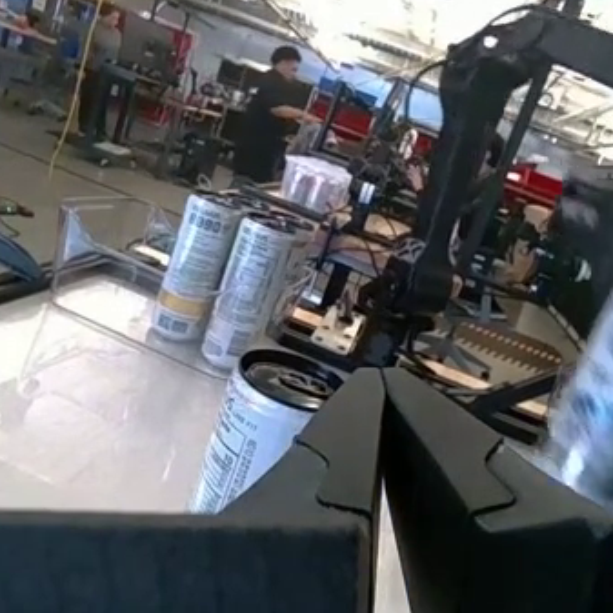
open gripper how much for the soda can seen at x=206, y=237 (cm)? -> 5.3 centimetres.
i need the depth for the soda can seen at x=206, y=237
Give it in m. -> 0.588 metres.
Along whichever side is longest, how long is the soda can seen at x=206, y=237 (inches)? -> 6.2 inches.
